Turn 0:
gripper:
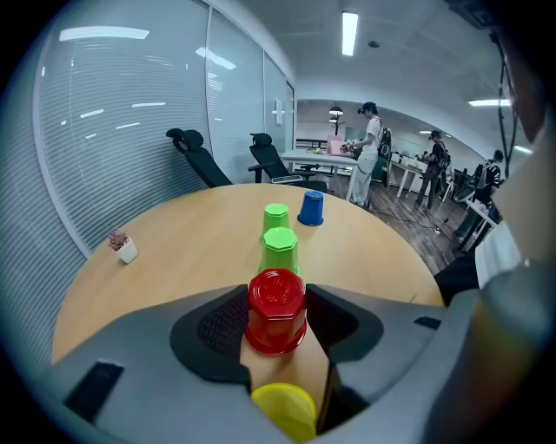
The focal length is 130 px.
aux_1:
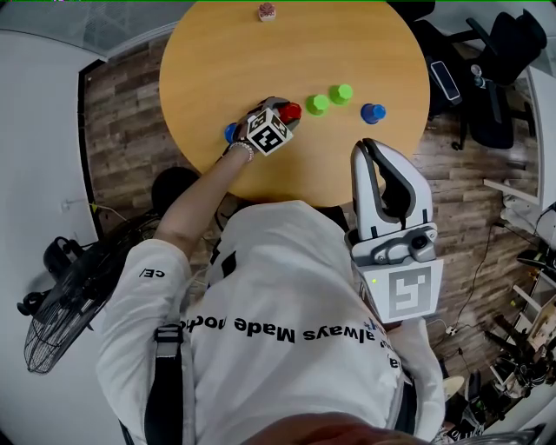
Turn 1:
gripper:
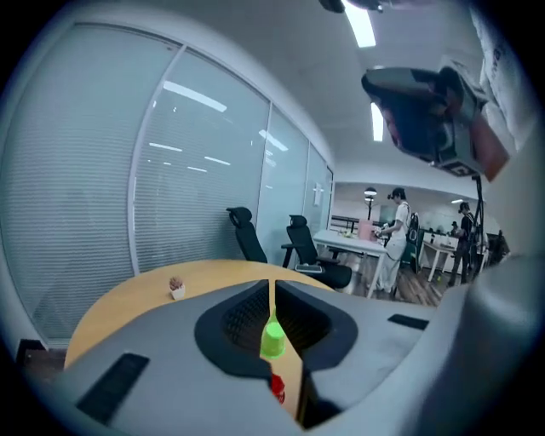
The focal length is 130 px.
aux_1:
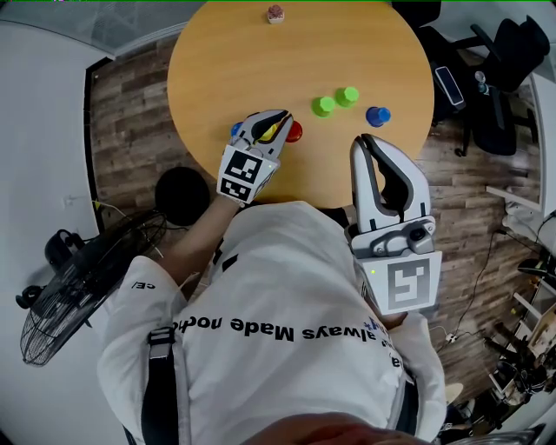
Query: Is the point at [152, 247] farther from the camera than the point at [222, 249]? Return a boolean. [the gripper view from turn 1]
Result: False
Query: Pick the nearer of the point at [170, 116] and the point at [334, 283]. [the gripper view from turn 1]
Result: point at [170, 116]
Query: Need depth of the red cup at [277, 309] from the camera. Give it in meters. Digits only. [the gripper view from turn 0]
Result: 0.079
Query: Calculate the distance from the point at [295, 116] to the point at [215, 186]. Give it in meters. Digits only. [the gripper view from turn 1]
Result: 1.721
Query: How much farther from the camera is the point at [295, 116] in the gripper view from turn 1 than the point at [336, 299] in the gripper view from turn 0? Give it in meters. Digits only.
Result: 1.603
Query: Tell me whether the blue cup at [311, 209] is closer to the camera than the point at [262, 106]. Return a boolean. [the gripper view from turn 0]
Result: True
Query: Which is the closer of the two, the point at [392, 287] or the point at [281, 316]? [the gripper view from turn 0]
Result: point at [281, 316]
